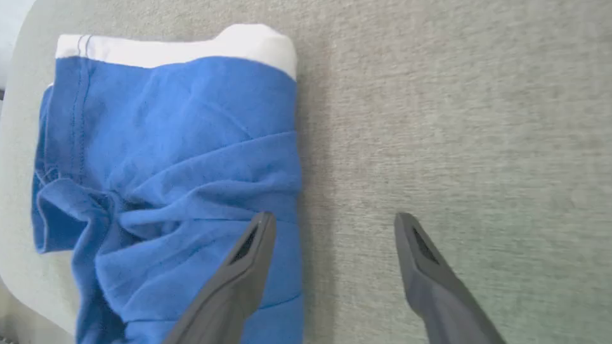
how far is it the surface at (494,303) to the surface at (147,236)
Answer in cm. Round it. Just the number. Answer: 14
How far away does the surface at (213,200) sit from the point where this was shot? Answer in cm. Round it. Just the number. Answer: 13
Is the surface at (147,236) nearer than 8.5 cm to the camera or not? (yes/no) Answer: no
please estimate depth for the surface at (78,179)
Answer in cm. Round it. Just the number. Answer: 18
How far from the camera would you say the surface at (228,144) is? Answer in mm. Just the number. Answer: 136
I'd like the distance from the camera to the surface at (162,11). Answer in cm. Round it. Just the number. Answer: 25
